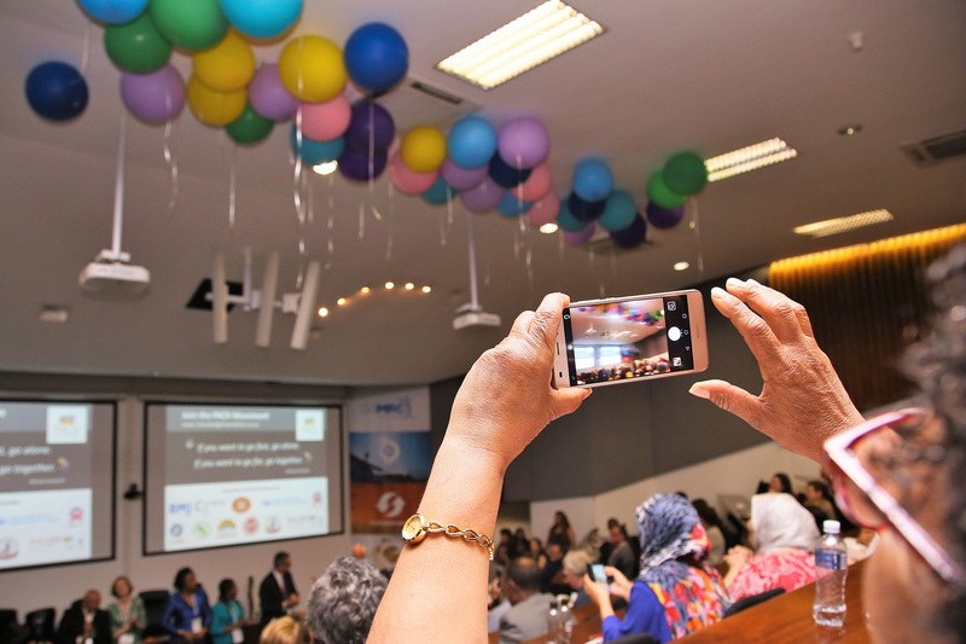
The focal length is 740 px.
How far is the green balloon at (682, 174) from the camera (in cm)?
484.8
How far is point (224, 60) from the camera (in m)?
3.207
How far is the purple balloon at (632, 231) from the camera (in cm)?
540.2
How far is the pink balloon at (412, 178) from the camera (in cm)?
427.0
